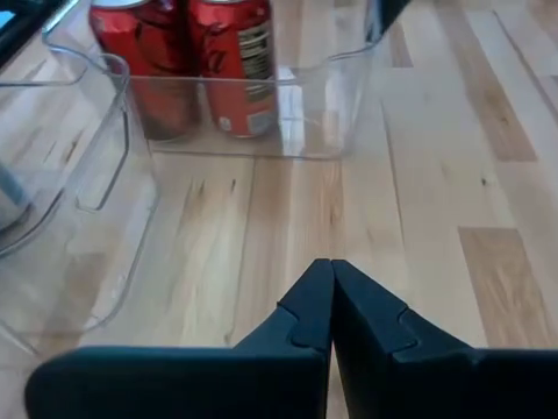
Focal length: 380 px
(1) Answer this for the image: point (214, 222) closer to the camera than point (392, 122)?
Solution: yes
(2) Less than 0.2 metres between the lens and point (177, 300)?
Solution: no
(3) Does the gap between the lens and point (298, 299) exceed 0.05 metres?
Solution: yes
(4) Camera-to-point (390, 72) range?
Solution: 0.422 metres
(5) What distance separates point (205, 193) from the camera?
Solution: 0.323 metres
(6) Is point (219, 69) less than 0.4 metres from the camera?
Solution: yes
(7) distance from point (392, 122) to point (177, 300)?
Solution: 0.258 metres
